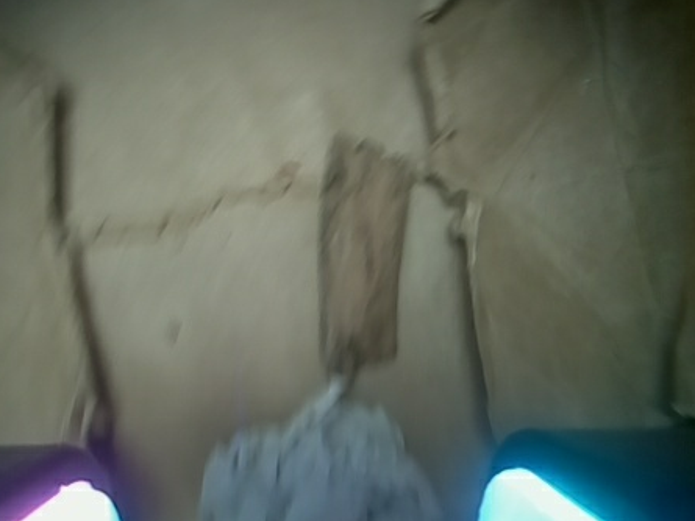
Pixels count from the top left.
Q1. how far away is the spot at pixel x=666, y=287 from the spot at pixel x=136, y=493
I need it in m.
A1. 0.16 metres

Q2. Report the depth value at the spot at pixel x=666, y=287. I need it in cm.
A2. 15 centimetres

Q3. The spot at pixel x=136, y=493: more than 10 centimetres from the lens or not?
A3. yes

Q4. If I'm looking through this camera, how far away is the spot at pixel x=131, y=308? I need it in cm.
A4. 13 centimetres

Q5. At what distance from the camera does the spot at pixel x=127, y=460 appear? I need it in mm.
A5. 132 millimetres

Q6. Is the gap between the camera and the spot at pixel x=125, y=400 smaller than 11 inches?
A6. yes

